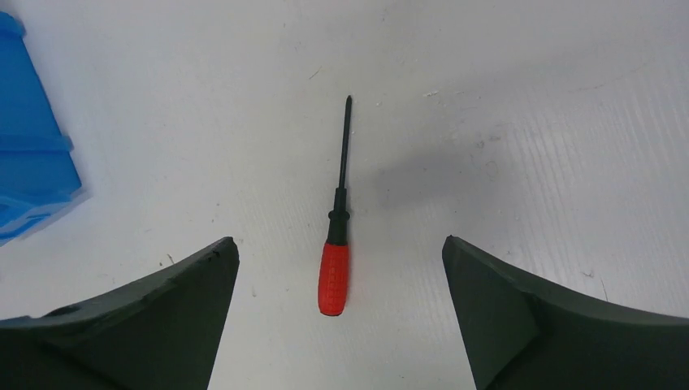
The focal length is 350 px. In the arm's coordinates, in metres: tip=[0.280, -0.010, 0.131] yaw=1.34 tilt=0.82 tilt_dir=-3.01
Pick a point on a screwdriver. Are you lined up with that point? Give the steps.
Screwdriver: at (333, 278)
Going straight down, the gripper lands at: (400, 202)
Error right in the picture ~ -0.046 m
Error up in the picture ~ -0.058 m
Picture right, in the arm's axes = (cos(yaw), sin(yaw)) = (cos(1.34), sin(1.34)) = (0.229, 0.973)
Picture up, in the arm's axes = (-sin(yaw), cos(yaw)) = (-0.973, 0.229)
Move = error right * picture right + error up * picture up = -0.046 * (0.229, 0.973) + (-0.058) * (-0.973, 0.229) = (0.046, -0.058) m
Target = tip + move = (0.280, -0.010) + (0.046, -0.058) = (0.326, -0.068) m
Length of the move = sqrt(0.046**2 + (-0.058)**2) = 0.074 m
Lined up (within 0.02 m)? 0.074 >= 0.02, so no
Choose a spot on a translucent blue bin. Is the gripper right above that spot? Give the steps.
Translucent blue bin: at (39, 178)
Going straight down, the gripper lands at: (400, 202)
Error right in the picture ~ -0.351 m
Error up in the picture ~ 0.012 m
Picture right, in the arm's axes = (cos(yaw), sin(yaw)) = (cos(1.34), sin(1.34)) = (0.229, 0.973)
Picture up, in the arm's axes = (-sin(yaw), cos(yaw)) = (-0.973, 0.229)
Move = error right * picture right + error up * picture up = -0.351 * (0.229, 0.973) + 0.012 * (-0.973, 0.229) = (-0.092, -0.339) m
Target = tip + move = (0.280, -0.010) + (-0.092, -0.339) = (0.188, -0.349) m
Length of the move = sqrt((-0.092)**2 + (-0.339)**2) = 0.351 m
Lined up (within 0.02 m)? 0.351 >= 0.02, so no
